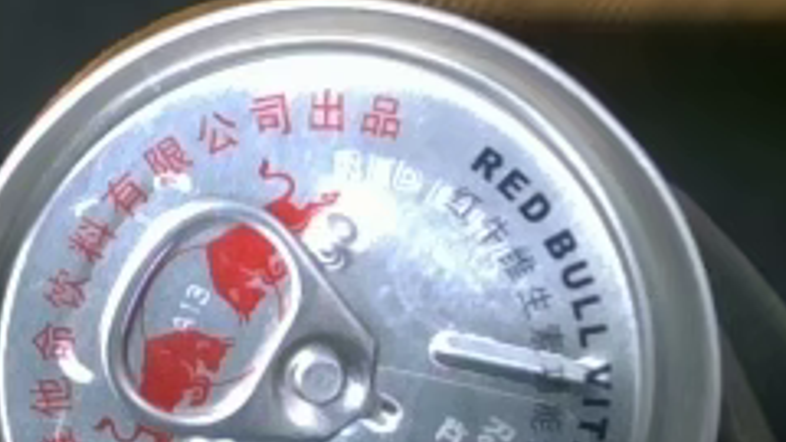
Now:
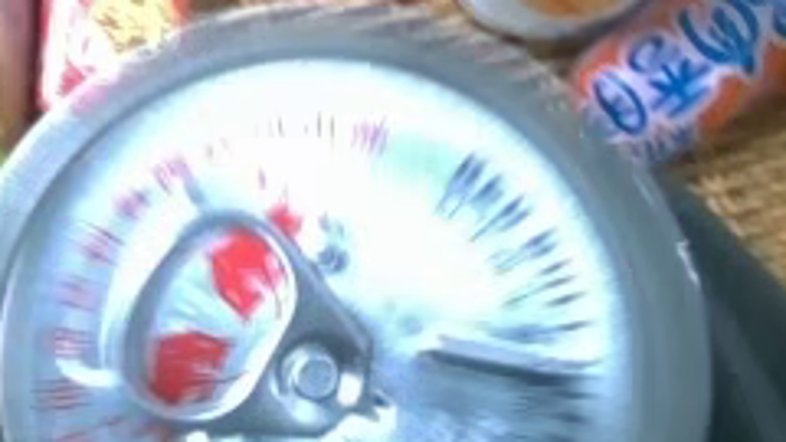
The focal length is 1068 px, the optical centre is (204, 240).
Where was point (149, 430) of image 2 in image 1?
moved
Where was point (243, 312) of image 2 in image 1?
moved
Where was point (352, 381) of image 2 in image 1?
moved
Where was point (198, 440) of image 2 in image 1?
moved
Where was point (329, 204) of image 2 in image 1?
moved
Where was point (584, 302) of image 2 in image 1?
moved
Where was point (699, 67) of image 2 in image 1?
out of view
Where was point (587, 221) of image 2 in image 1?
moved
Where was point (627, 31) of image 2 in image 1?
out of view
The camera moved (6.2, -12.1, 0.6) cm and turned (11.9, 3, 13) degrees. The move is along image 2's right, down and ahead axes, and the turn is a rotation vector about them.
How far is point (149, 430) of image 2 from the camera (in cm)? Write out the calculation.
Same point in image 1: it moved, so can't triangulate
Estimated depth ≈ 8.3 cm
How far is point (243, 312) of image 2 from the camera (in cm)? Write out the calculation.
Same point in image 1: it moved, so can't triangulate
Estimated depth ≈ 8.2 cm
